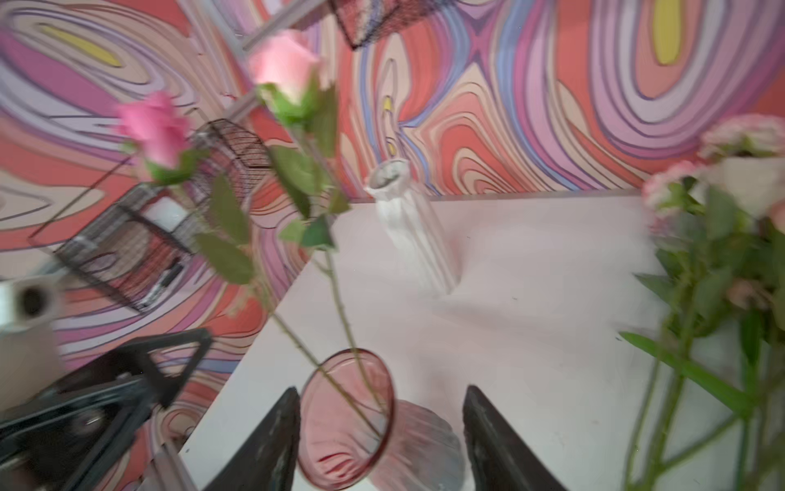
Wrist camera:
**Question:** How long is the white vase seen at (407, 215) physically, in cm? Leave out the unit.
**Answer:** 24.5

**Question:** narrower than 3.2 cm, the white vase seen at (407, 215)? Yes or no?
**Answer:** No

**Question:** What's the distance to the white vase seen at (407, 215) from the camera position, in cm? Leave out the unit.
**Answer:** 39.0

